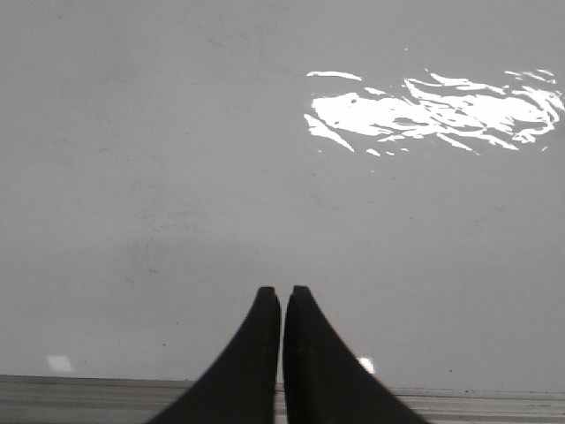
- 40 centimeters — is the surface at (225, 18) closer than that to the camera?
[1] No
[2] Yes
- 2
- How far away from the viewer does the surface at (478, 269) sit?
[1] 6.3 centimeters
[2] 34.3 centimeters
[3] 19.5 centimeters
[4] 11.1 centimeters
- 3
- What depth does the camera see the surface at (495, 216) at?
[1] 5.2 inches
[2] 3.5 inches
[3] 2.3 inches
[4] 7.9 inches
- 4
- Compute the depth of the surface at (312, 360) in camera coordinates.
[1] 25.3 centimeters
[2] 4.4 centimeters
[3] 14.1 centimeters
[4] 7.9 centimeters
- 4
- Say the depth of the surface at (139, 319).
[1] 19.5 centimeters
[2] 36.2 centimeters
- 1
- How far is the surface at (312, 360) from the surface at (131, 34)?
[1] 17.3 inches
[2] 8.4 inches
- 2
